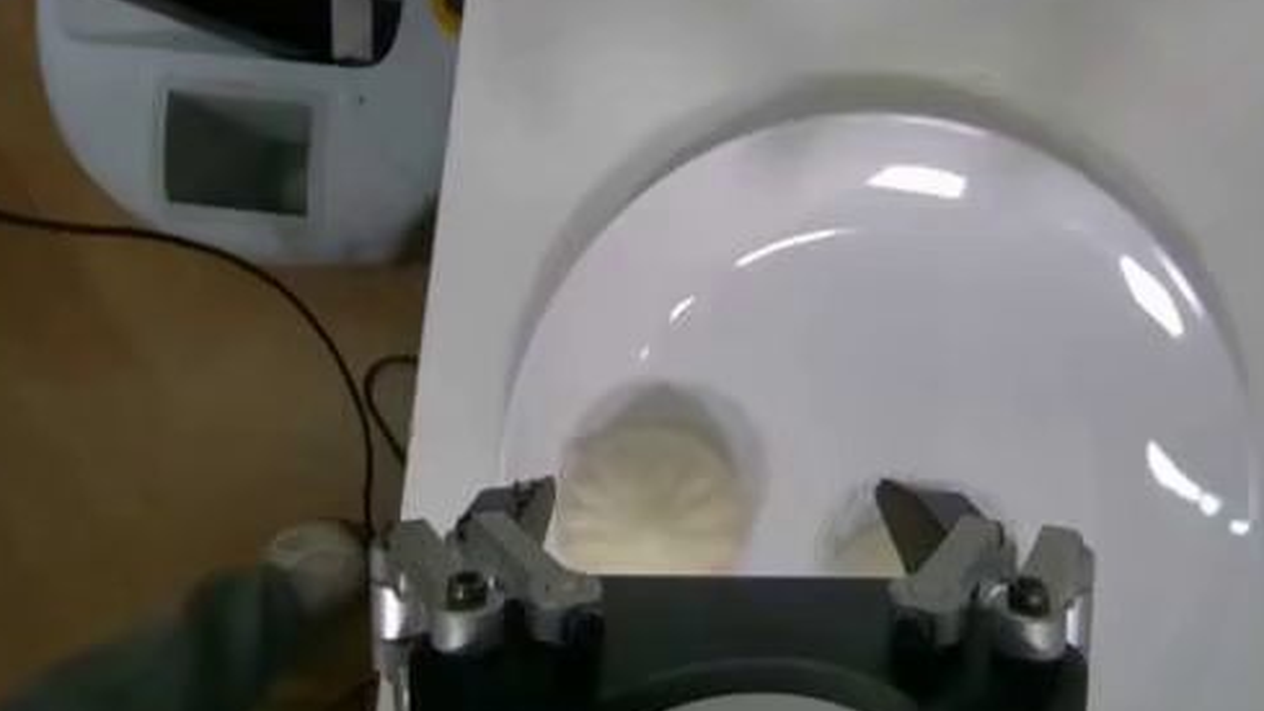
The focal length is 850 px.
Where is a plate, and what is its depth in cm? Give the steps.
Pixel: (872, 296)
Edge pixels: (603, 230), (1252, 544)
Size in the image = sqrt((1252 - 603)^2 + (544 - 230)^2) = 721 px
Actual size ≈ 30.4 cm
Distance = focal length * actual size / size in the image = 850 * 30.4 / 721 = 35.8 cm
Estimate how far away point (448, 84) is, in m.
0.907
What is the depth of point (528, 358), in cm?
36.0
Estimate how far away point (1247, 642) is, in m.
0.371
